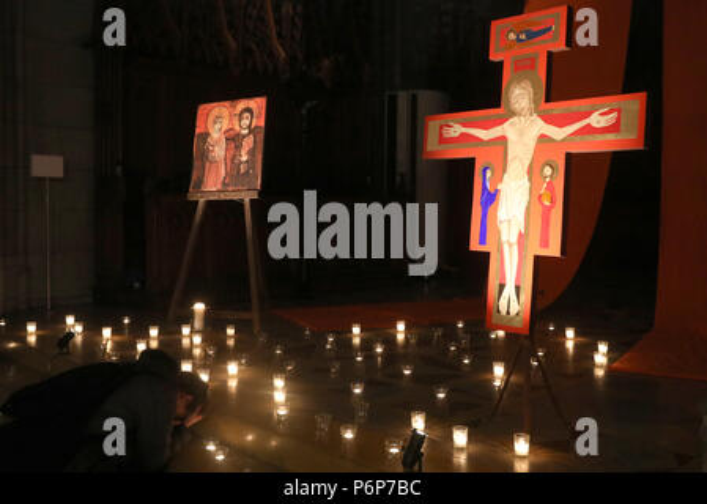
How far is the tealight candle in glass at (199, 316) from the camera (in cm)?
629.5
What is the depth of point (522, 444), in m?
3.38
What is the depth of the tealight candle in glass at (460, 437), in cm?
345.1
